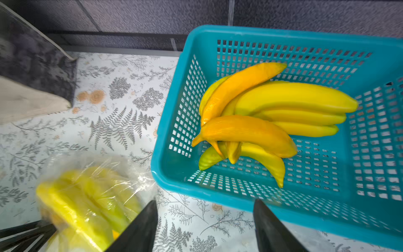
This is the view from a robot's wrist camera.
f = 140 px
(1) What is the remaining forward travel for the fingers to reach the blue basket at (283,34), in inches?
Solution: Approx. 8.3 inches
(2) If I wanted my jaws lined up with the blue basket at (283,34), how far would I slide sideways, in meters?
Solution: 0.131 meters right
